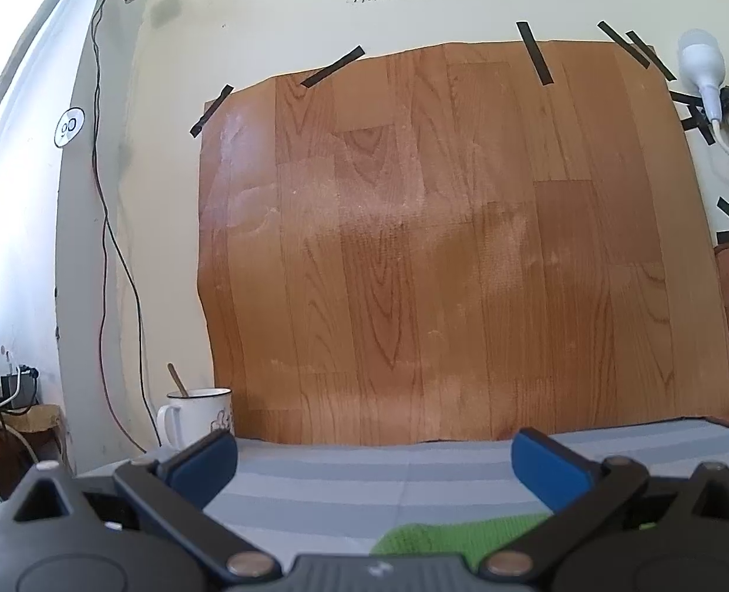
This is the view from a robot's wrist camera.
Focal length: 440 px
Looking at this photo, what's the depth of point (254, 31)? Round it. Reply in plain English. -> Around 68 cm.
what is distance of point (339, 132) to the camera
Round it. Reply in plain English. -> The camera is 61 cm from point (339, 132).
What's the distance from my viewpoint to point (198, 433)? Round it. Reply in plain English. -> 50 cm or so.
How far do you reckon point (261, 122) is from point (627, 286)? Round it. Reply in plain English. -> About 59 cm, straight-line.
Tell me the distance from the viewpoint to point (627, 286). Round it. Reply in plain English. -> About 51 cm.
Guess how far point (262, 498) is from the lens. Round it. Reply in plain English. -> Its depth is about 37 cm.
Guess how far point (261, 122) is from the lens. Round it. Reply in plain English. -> I'd estimate 64 cm.
